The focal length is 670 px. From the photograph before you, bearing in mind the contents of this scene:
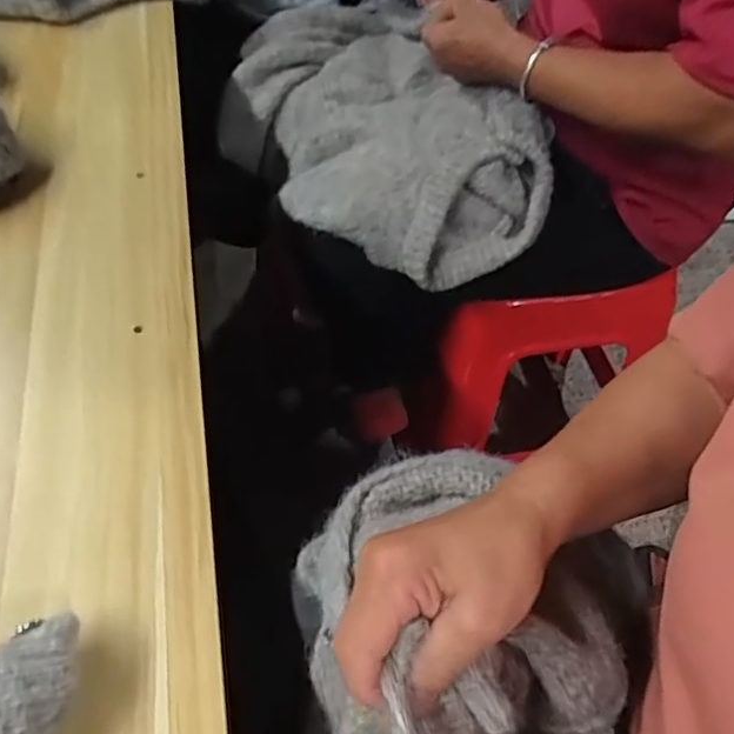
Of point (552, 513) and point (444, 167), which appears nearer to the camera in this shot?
point (552, 513)

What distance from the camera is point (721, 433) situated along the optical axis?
284 millimetres

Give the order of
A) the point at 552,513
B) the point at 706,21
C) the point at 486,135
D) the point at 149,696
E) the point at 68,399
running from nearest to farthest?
the point at 552,513 < the point at 149,696 < the point at 68,399 < the point at 706,21 < the point at 486,135

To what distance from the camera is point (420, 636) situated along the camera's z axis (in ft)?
0.86

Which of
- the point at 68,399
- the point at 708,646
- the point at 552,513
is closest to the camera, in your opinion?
the point at 708,646

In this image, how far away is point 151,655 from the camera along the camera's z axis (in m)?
0.33

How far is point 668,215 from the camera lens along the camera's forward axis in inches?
28.83

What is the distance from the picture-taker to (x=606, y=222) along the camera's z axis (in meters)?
0.78

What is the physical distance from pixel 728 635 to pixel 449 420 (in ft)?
2.28

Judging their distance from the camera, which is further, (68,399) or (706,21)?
(706,21)

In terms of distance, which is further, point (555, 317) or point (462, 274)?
point (555, 317)

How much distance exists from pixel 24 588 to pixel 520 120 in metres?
0.58

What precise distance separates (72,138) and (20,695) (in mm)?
479

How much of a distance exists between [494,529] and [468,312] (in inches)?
22.44

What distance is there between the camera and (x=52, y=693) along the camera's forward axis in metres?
0.29

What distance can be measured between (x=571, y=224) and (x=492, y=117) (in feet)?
0.54

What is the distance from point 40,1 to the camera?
0.73 meters

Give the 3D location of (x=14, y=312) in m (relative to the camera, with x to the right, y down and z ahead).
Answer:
(-0.242, -0.036, 0.487)

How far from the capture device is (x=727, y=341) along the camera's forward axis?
1.023ft

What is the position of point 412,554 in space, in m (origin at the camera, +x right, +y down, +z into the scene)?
(0.018, 0.075, 0.260)

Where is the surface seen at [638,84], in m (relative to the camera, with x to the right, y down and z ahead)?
(0.228, -0.234, 0.574)

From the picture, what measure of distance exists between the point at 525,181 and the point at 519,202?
0.03 m

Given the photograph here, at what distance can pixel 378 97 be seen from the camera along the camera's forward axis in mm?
787
